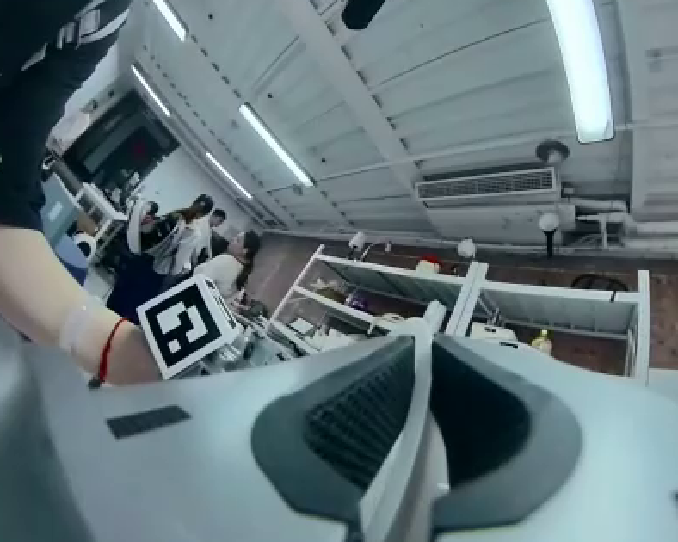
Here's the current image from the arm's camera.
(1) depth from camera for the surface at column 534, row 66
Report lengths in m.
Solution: 0.88 metres
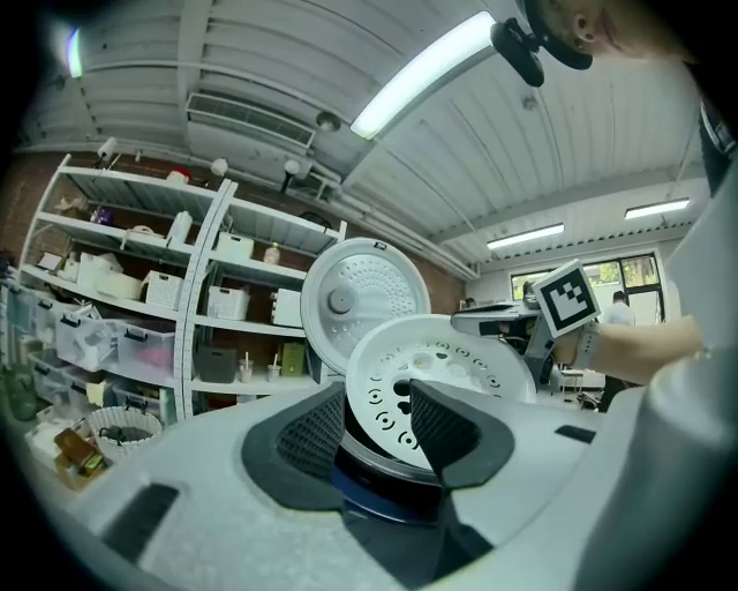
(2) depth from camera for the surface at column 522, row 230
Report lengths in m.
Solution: 2.43 metres
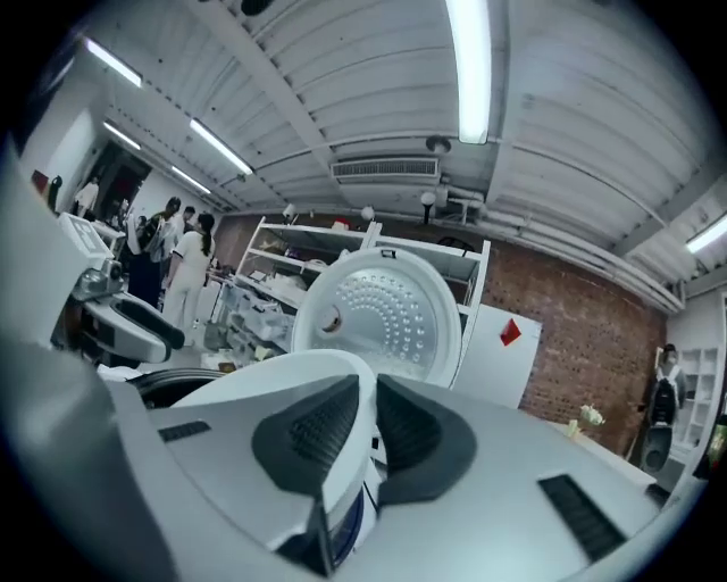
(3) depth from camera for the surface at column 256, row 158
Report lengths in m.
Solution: 2.14 metres
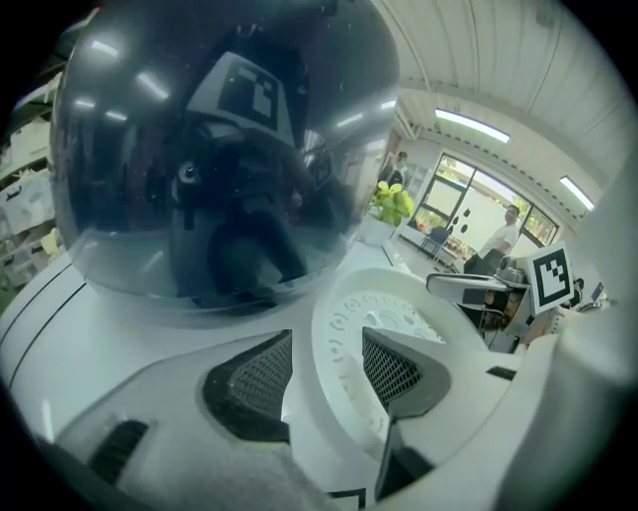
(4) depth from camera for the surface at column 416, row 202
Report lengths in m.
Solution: 3.38 metres
